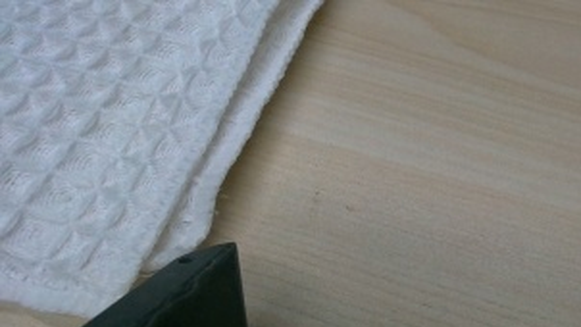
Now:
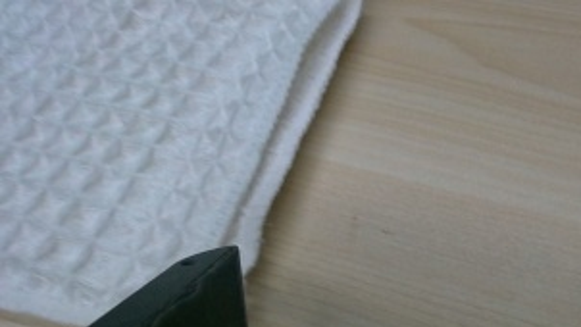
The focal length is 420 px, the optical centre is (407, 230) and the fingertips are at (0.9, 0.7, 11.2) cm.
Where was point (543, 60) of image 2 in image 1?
[517, 43]
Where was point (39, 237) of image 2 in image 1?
out of view
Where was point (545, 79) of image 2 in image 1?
[519, 62]
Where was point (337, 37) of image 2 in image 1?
[306, 7]
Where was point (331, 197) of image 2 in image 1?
[292, 170]
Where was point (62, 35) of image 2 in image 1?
out of view
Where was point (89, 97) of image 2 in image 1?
[28, 54]
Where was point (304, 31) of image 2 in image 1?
out of view
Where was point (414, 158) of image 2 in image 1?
[382, 134]
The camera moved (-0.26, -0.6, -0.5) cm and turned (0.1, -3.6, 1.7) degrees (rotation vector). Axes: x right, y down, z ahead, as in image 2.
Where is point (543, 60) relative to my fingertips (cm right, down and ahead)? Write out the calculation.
Match in image 1: (517, 43)
Lens distortion: small
With the camera's turn undone = (517, 43) rotated by (-0.1, 3.6, -1.7) degrees = (540, 37)
Shift in y = 37 − 60 = -23 px
Pixels from centre = 37 − 230 = -193 px
Depth = (focal length × move down − pixels from centre × move ahead) / shift = (420 × (-0.6) − (-193) × (-0.5)) / (-23) = (-252 − 96.5) / (-23) = -348.5 / (-23) = 15.2 cm
Right of the camera = (x − centre x) × depth / focal length = (543 − 407) × 15.2 / 420 = 4.9 cm
Down from the camera = (y − centre y) × depth / focal length = (60 − 230) × 15.2 / 420 = -6.2 cm
From the fingertips = (right, down, depth) − fingertips = (4.9, -6.2, 15.2) − (0.9, 0.7, 11.2) = (4.0, -6.9, 4.0) cm
Would the fingertips close on that exact spot? no
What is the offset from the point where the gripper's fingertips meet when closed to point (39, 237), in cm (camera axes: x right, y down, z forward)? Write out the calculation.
Match in image 1: out of view, so can't triangulate
Depth ≈ 12.2 cm
Right of the camera = (x − centre x) × depth / focal length = (39 − 407) × 12.2 / 420 = -10.7 cm
Down from the camera = (y − centre y) × depth / focal length = (237 − 230) × 12.2 / 420 = 0.2 cm
From the fingertips = (right, down, depth) − fingertips = (-10.7, 0.2, 12.2) − (0.9, 0.7, 11.2) = (-11.6, -0.5, 1.0) cm
Would the fingertips close on that exact spot? no
